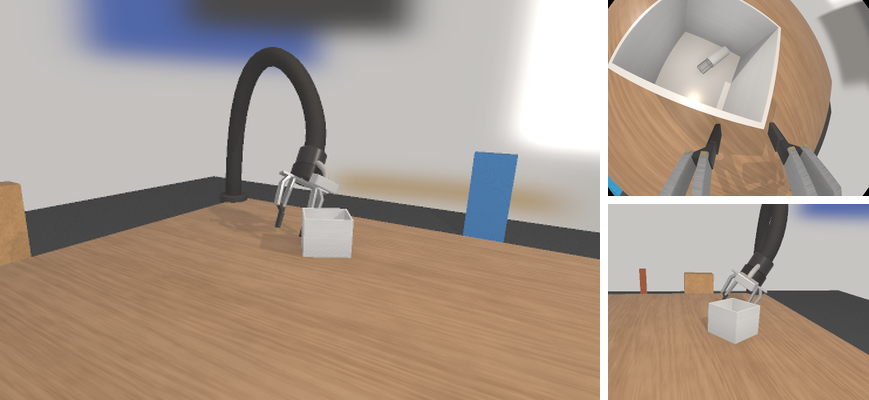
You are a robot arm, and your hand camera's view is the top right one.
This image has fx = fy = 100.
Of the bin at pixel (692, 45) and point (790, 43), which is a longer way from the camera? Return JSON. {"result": "point (790, 43)"}
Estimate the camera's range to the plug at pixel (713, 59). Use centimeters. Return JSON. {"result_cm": 10.8}
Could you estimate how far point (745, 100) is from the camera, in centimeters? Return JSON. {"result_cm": 8.0}
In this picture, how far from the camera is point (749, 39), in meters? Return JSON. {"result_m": 0.100}
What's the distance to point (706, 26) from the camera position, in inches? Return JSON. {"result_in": 3.6}
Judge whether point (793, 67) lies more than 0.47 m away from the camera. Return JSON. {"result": false}
